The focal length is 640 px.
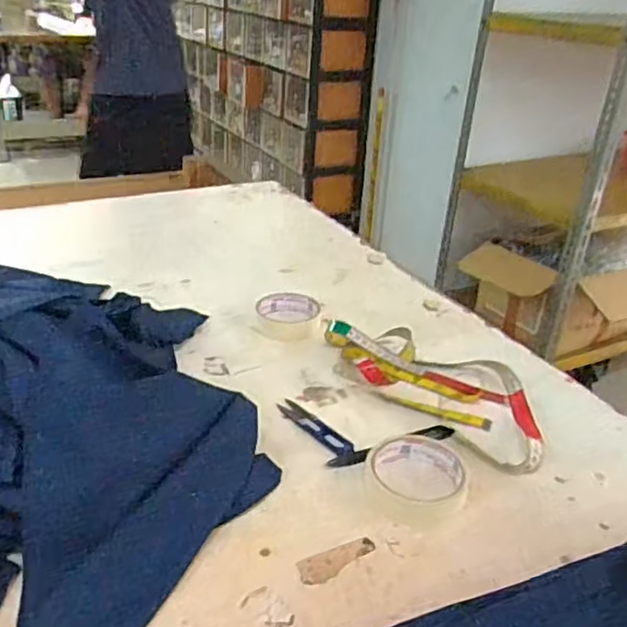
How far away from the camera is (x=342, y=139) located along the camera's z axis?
8.403 feet

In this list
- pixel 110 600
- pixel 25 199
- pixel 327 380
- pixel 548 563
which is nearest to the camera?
pixel 110 600

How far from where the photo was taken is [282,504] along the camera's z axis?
545mm

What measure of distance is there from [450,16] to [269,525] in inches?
73.18

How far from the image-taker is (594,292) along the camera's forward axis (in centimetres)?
191.1

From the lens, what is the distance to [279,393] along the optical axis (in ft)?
2.264

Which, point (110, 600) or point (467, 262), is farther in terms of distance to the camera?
point (467, 262)

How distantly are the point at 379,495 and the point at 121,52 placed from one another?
1661mm

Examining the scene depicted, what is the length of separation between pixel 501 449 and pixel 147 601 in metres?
0.351

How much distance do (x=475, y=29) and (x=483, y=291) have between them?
781mm

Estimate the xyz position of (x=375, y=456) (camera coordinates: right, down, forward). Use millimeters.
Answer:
(57, 130, 583)

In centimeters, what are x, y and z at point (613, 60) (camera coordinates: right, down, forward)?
(72.4, -61.1, 154.6)

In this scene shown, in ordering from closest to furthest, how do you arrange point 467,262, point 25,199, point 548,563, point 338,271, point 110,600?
point 110,600
point 548,563
point 338,271
point 25,199
point 467,262

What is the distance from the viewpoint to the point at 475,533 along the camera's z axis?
0.525 meters

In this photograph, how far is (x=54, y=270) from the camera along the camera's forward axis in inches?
36.38

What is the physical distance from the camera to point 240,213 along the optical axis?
1177 millimetres

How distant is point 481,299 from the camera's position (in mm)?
2063

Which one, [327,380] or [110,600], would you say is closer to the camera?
[110,600]

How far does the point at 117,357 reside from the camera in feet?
1.780

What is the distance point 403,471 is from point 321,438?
0.287 ft

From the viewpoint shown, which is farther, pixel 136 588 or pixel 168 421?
pixel 168 421

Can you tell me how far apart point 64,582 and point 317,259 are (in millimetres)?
636

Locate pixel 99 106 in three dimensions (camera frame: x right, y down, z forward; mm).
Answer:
(-621, -600, 1861)
